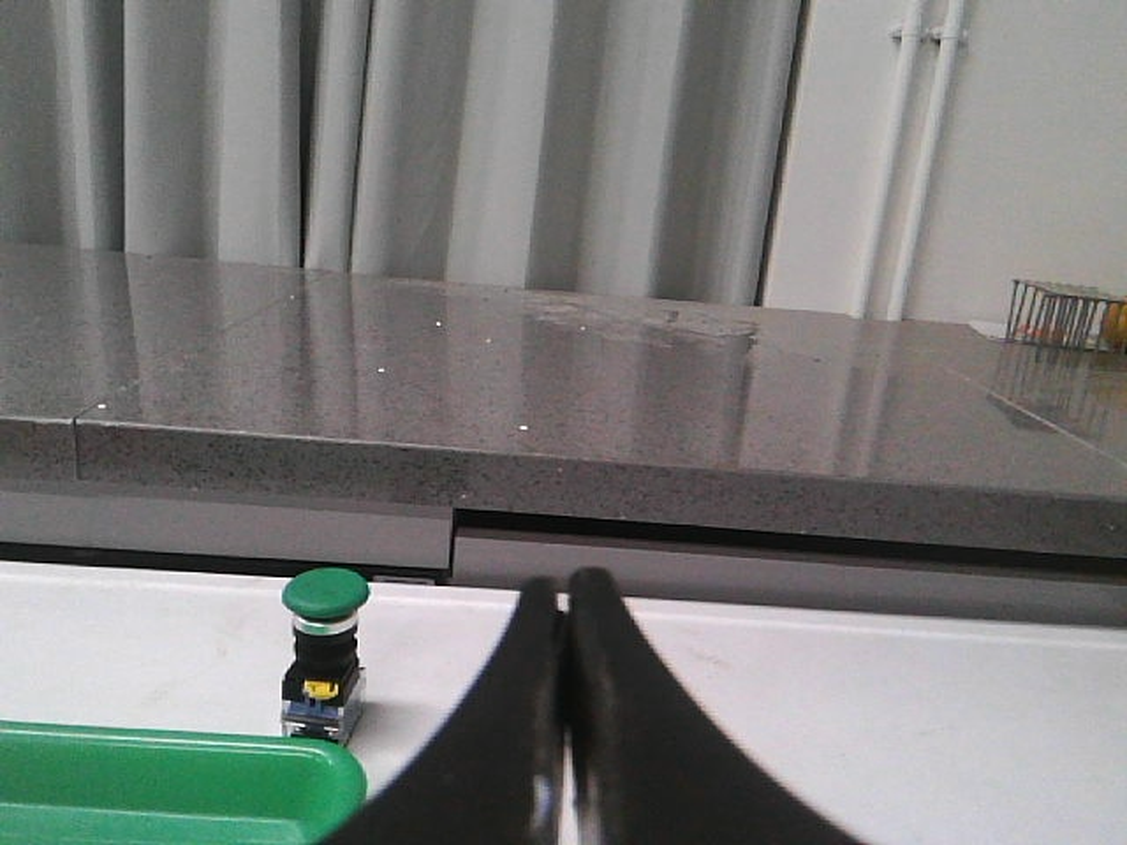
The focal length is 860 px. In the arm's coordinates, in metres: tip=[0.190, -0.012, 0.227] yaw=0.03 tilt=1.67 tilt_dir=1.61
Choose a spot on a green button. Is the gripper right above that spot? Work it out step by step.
Green button: pixel (323, 594)
Spot straight below the gripper: below the image
Gap right in the image ≈ -0.103 m
Gap up in the image ≈ 0.254 m
Image right, in the arm's axes = (cos(yaw), sin(yaw)) = (cos(0.03), sin(0.03)) = (1.000, 0.030)
Image up, in the arm's axes = (-sin(yaw), cos(yaw)) = (-0.030, 1.000)
Move = gap right * image right + gap up * image up = -0.103 * (1.000, 0.030) + 0.254 * (-0.030, 1.000) = (-0.111, 0.251) m
New position = tip + move = (0.190, -0.012) + (-0.111, 0.251) = (0.079, 0.239) m
Length of the move = sqrt((-0.111)^2 + 0.251^2) = 0.274 m
Lined up (within 0.02 m)? 0.274 >= 0.02, so no
